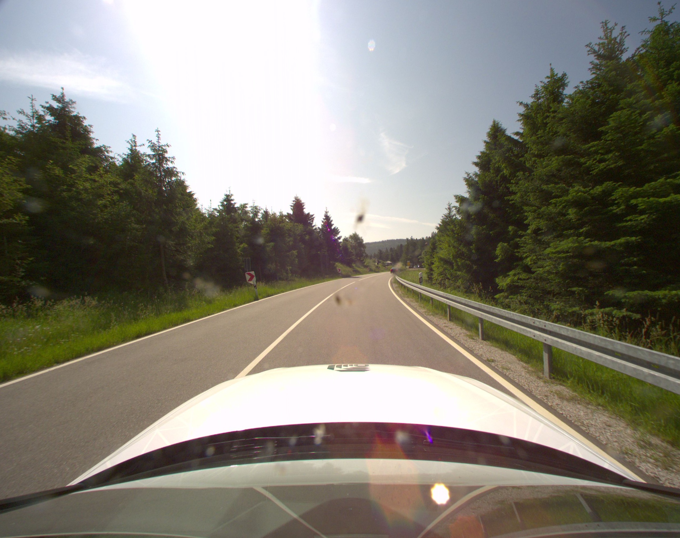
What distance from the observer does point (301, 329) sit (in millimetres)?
6406

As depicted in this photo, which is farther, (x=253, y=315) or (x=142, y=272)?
(x=142, y=272)

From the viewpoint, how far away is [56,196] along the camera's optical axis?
1285cm

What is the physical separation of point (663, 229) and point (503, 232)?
31.0 feet

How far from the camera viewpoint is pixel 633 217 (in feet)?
21.5

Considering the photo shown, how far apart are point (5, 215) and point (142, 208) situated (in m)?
7.19

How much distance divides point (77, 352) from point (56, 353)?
283mm

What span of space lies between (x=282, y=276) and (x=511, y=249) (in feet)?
83.4

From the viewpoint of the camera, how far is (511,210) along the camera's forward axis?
1602 cm

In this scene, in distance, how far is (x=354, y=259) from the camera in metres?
63.8

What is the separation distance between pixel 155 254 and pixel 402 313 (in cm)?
1483

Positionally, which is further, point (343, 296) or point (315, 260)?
point (315, 260)

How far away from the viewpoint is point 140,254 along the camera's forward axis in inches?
554

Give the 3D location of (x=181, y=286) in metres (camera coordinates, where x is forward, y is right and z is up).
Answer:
(16.62, -10.66, -1.24)

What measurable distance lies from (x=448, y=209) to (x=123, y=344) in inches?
1350

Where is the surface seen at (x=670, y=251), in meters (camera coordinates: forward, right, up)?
(6.51, 8.34, 0.40)

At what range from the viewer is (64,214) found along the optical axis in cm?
1195

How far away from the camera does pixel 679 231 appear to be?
607 cm

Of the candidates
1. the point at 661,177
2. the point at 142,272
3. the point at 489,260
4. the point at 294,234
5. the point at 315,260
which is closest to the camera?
the point at 661,177

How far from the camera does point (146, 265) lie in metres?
13.4

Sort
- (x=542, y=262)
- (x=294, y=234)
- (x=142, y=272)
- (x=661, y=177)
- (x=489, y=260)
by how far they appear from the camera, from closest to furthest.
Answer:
(x=661, y=177) → (x=542, y=262) → (x=142, y=272) → (x=489, y=260) → (x=294, y=234)

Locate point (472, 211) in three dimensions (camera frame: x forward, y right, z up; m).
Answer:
(17.65, 8.86, 3.81)

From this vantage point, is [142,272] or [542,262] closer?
[542,262]
